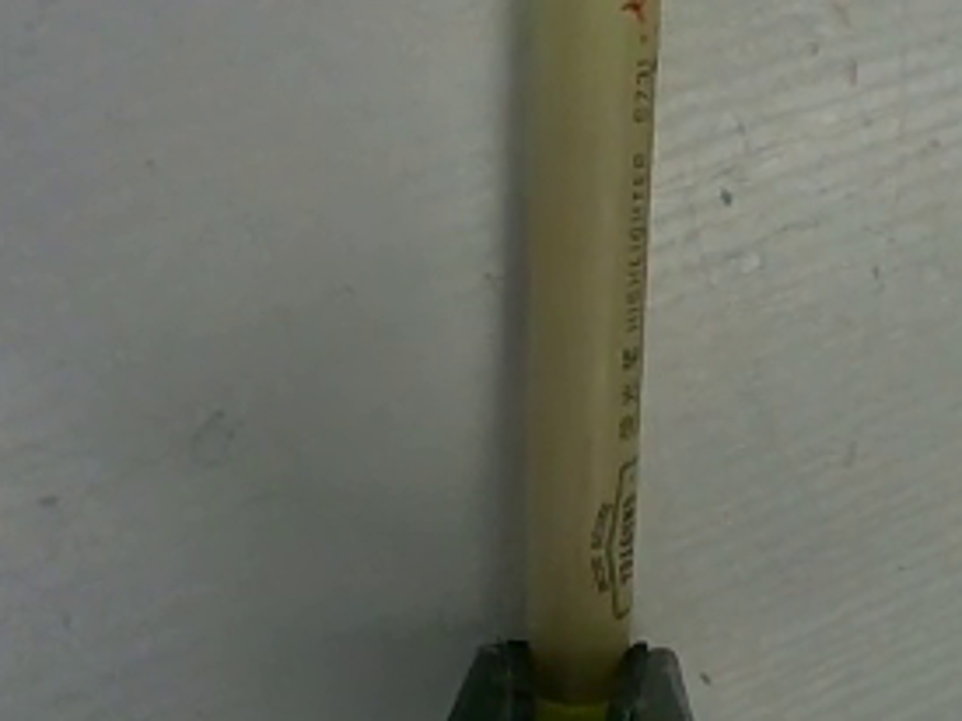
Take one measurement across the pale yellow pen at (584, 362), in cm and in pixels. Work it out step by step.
Real span ~ 1.1 cm
Endpoints: (529, 362), (641, 364)
Span in pixels = sqrt((641 - 529)**2 + (364 - 362)**2) = 112 px
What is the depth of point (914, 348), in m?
0.152
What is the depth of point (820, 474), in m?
0.155
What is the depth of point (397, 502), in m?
0.142
